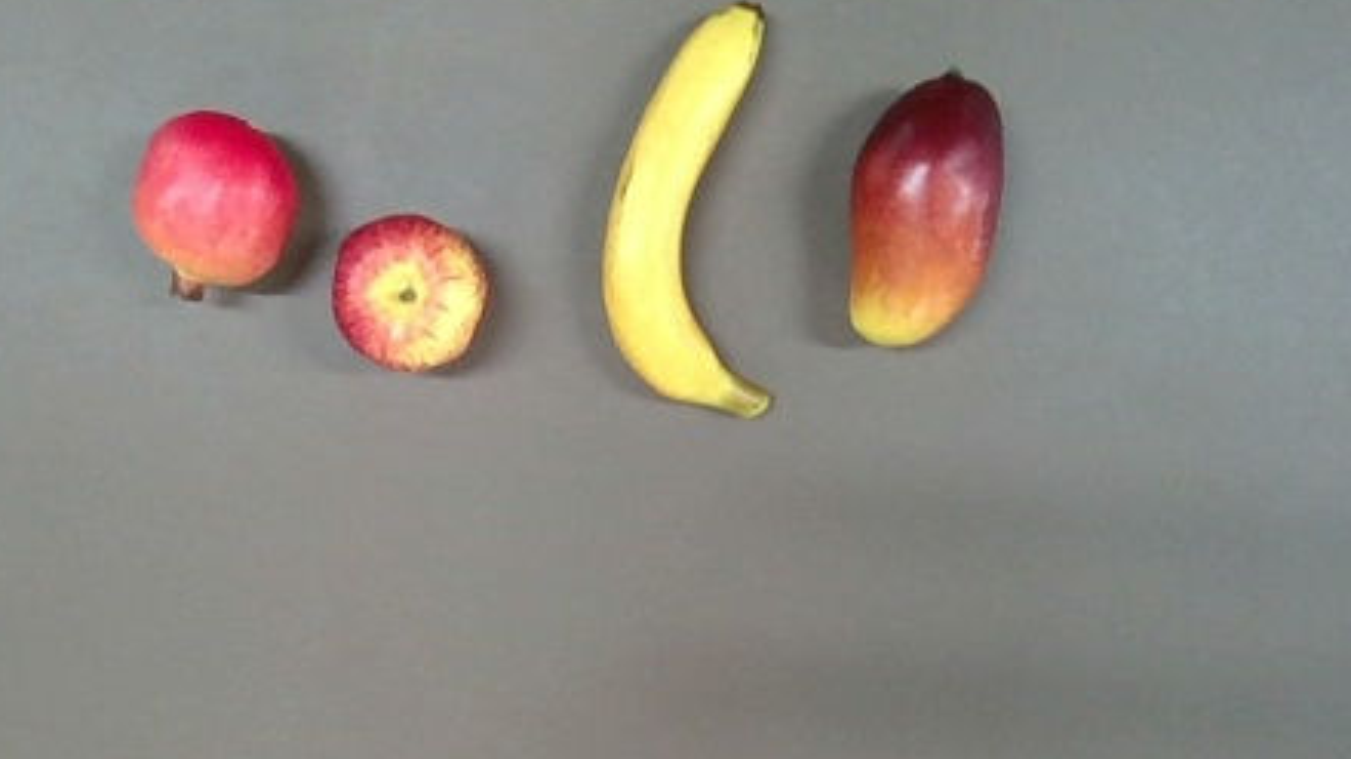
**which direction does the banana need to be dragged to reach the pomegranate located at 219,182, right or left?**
left

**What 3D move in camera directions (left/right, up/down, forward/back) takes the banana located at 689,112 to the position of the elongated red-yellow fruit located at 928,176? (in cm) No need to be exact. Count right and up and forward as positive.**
[10, -4, -3]

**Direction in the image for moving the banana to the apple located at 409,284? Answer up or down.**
down

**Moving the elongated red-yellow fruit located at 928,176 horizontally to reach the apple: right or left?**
left

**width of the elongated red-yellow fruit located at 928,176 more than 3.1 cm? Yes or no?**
yes

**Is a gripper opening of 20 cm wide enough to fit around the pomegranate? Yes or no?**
yes

